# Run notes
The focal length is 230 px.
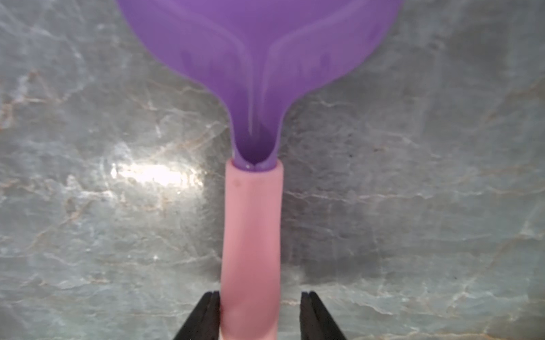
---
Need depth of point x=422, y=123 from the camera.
~0.077 meters
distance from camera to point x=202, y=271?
~0.099 meters
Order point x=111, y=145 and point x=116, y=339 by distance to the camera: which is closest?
Point x=111, y=145
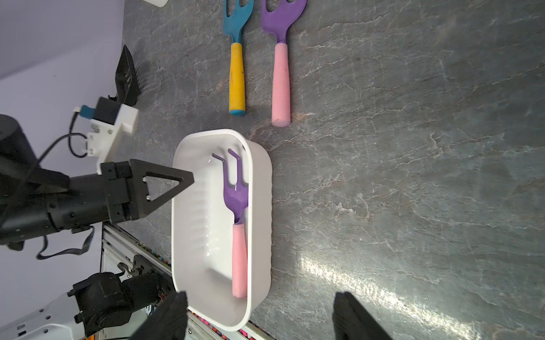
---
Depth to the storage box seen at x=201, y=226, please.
~0.381 meters
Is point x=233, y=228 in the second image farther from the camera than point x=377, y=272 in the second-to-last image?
Yep
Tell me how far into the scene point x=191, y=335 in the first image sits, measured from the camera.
~0.066 meters
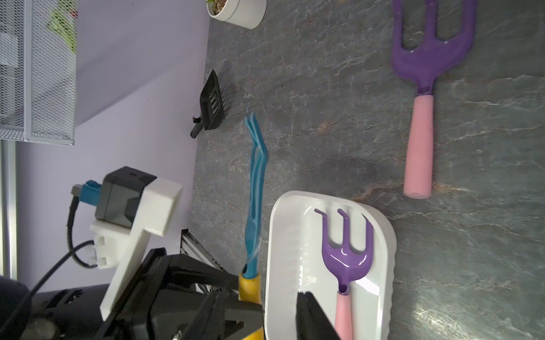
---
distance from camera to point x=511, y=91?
~0.224 meters
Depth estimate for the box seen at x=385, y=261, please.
~0.229 meters
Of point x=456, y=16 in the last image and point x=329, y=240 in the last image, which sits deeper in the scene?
Point x=329, y=240 in the last image
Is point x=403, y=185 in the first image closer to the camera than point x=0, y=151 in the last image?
Yep
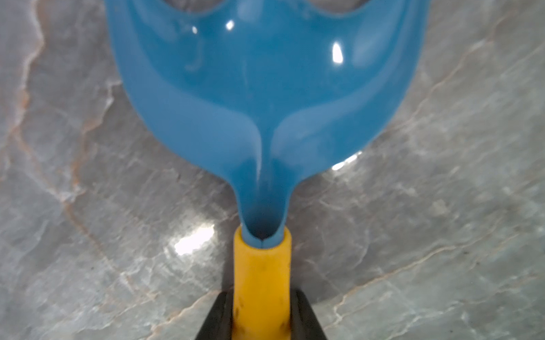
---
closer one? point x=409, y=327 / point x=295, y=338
Point x=295, y=338
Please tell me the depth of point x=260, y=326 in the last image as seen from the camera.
~0.070 meters
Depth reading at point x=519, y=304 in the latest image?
~0.101 meters
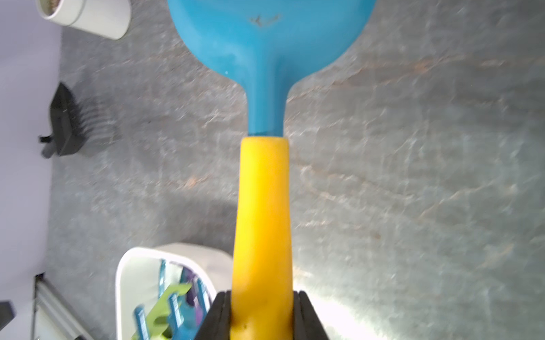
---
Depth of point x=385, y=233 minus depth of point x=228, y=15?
~0.128 meters
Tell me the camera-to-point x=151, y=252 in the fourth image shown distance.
~0.084 meters
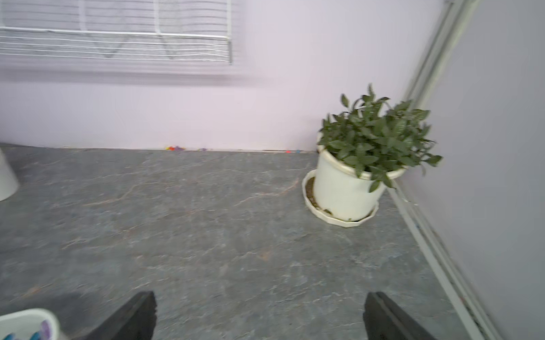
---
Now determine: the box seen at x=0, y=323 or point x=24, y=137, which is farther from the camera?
Point x=24, y=137
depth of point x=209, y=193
~0.530 meters
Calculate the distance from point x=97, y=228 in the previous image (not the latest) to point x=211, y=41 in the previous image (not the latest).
~0.467 meters
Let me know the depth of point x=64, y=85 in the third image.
~0.352 meters
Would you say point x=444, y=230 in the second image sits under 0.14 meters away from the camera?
Nope
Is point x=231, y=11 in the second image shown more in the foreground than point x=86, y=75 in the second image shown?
Yep
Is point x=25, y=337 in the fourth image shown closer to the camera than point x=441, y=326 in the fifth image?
Yep
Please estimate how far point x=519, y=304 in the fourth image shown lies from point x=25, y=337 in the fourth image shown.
~0.224 meters
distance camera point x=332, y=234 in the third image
~0.334 meters
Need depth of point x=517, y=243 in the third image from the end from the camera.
~0.089 meters
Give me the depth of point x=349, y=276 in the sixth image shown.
~0.414 meters
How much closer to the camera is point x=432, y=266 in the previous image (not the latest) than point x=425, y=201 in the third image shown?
0.072 meters
